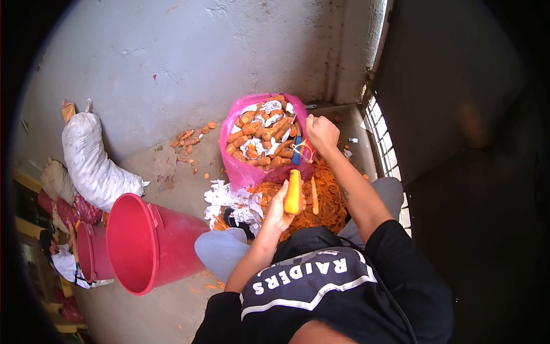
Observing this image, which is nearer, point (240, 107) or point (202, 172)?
point (240, 107)

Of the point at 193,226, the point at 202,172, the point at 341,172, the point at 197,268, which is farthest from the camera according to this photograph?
the point at 202,172

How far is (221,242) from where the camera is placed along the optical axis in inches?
20.25

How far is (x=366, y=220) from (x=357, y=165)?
73.7 centimetres

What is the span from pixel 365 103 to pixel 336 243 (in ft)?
3.29

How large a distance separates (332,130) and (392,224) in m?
0.27

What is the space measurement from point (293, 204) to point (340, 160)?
153 mm

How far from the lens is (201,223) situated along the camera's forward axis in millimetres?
947

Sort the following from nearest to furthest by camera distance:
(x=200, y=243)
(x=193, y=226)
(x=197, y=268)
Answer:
(x=200, y=243), (x=197, y=268), (x=193, y=226)

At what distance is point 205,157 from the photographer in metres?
1.15

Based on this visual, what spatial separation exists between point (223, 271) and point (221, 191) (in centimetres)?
60.3

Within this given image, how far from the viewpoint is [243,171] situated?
2.281 feet

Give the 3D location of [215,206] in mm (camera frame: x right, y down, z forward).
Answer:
(-396, 156, 1002)

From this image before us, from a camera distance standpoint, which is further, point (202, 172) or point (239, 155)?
point (202, 172)

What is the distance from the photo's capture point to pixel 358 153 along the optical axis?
101.1 centimetres

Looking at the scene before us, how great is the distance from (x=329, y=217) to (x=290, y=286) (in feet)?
2.14

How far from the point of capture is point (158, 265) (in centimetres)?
44.9

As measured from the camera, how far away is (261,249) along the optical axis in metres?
0.38

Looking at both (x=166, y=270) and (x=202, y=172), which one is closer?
(x=166, y=270)

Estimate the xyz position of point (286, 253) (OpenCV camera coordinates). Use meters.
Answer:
(0.014, 0.189, 0.427)

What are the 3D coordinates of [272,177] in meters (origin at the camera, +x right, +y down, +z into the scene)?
(-0.046, -0.012, 0.860)

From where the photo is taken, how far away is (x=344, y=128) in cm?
109.4

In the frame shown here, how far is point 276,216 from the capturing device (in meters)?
0.39
